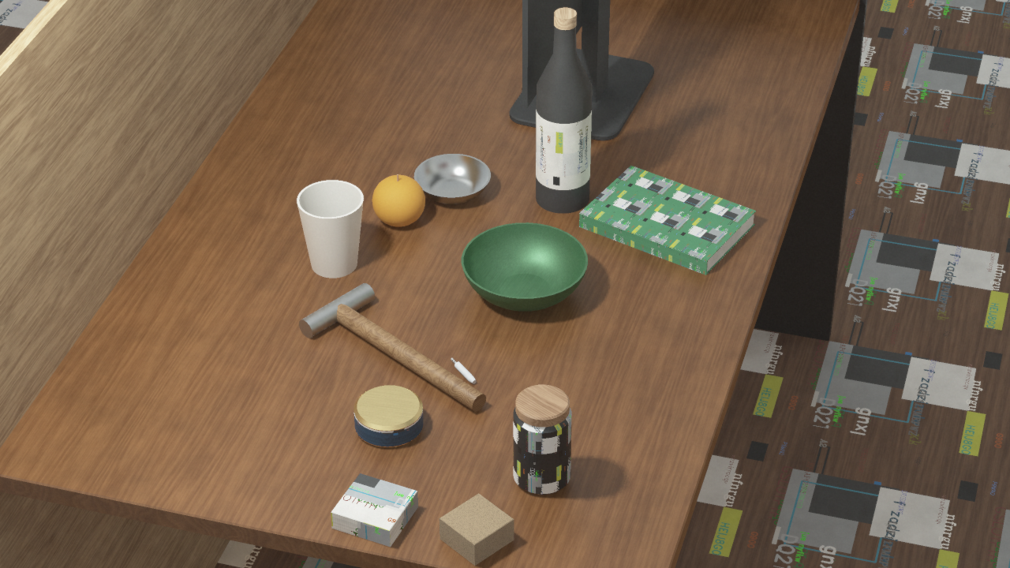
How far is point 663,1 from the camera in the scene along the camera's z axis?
3.58m

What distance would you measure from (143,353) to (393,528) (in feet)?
1.59

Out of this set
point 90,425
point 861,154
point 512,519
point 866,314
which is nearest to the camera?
point 512,519

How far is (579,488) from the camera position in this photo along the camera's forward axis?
8.781 feet

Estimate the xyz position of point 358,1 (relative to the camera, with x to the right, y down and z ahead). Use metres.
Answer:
(-0.235, -0.453, 3.587)

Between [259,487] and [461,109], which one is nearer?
[259,487]

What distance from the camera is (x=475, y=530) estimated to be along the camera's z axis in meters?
2.57

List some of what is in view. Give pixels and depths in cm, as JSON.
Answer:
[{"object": "bowl", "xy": [452, 177], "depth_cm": 318.4}, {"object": "bottle", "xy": [563, 124], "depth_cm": 303.3}]

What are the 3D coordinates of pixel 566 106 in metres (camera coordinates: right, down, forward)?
(0.083, -0.240, 3.015)

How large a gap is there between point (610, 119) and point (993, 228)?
1284 millimetres

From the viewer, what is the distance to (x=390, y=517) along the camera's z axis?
2599 millimetres

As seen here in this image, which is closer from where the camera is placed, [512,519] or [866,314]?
[512,519]

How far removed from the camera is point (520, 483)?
8.750ft

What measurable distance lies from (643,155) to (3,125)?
1.01m

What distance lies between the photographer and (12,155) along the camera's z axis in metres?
2.63

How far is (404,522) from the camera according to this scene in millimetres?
2620

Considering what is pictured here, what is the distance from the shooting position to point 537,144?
3.08m

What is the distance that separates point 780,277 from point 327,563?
0.98 metres
